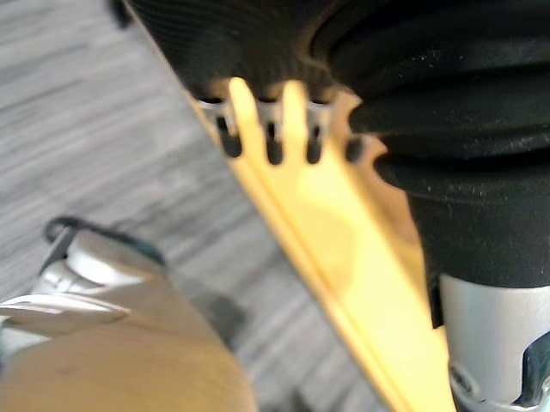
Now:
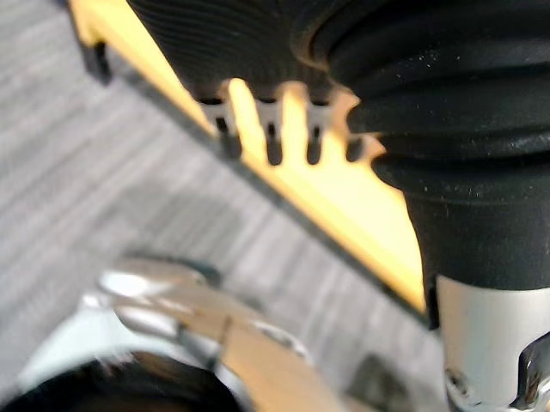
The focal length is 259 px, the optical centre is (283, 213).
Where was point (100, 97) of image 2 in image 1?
[110, 38]
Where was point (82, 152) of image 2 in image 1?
[69, 89]
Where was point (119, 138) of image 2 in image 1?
[113, 86]
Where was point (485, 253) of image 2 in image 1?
on the gripper
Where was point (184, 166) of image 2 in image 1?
[171, 136]
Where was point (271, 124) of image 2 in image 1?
on the gripper
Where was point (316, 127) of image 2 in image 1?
on the gripper
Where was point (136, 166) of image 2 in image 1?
[119, 121]
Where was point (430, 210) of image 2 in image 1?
on the gripper
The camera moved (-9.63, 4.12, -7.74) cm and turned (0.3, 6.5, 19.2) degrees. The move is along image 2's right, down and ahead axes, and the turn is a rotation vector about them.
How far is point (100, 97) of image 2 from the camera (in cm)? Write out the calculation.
Match in image 1: (110, 38)
Lens distortion: small
Without the rotation = (110, 38) rotated by (-0.3, -6.5, -19.2) degrees = (10, 100)
Shift in x = 10 - 100 = -90 px
Pixels from centre = 10 - 283 = -273 px
Depth = (focal length * move right - pixels from centre * move ahead) / shift = (259 * (-9.63) - (-273) * (-7.74)) / (-90) = (-2494.17 - 2113.02) / (-90) = -4607.19 / (-90) = 51.2 cm
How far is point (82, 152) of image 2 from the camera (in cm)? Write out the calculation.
Match in image 1: (69, 89)
Lens distortion: small
Without the rotation = (69, 89) rotated by (-0.3, -6.5, -19.2) degrees = (-19, 167)
Shift in x = -19 - 82 = -101 px
Pixels from centre = -19 - 283 = -302 px
Depth = (focal length * move right - pixels from centre * move ahead) / shift = (259 * (-9.63) - (-302) * (-7.74)) / (-101) = (-2494.17 - 2337.48) / (-101) = -4831.65 / (-101) = 47.8 cm
